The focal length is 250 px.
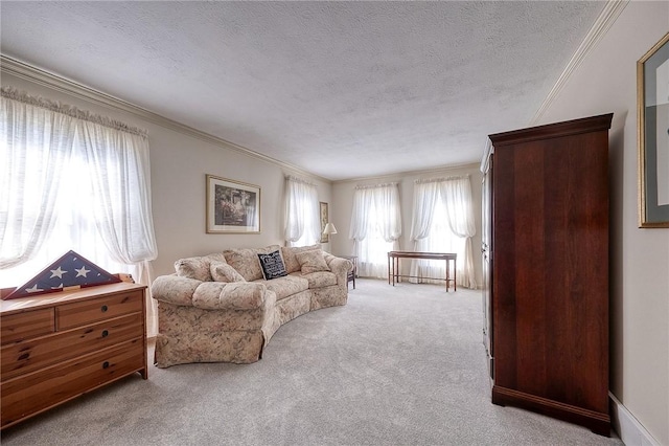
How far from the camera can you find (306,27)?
5.31 feet

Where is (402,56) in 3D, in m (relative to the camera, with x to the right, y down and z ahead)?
(0.51, -1.25, 1.89)

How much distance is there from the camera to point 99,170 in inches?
94.0

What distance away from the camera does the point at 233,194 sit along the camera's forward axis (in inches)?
152

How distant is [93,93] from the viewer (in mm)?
2350

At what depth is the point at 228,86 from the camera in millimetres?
2277

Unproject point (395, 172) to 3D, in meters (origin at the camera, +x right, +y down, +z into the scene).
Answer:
(1.40, -1.16, 5.75)

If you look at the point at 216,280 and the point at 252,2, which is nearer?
the point at 252,2

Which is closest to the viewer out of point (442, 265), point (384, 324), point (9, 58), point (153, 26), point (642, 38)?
point (642, 38)

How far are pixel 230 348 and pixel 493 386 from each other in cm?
209

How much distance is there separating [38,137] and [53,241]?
86cm

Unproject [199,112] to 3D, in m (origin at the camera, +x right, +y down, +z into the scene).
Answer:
(-1.50, -1.22, 2.79)

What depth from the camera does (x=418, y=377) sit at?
2018 mm

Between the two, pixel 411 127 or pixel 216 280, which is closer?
pixel 216 280

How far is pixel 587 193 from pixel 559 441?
4.63 ft

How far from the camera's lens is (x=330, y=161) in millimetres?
4844

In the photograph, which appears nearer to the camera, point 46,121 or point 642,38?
point 642,38

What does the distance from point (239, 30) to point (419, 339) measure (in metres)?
3.14

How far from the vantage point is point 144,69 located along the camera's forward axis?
2.03 metres

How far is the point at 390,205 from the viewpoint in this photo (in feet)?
19.4

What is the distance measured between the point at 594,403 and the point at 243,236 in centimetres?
406

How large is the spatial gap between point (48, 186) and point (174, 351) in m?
1.72

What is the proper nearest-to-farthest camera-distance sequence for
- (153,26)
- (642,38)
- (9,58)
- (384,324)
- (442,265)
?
(642,38) < (153,26) < (9,58) < (384,324) < (442,265)
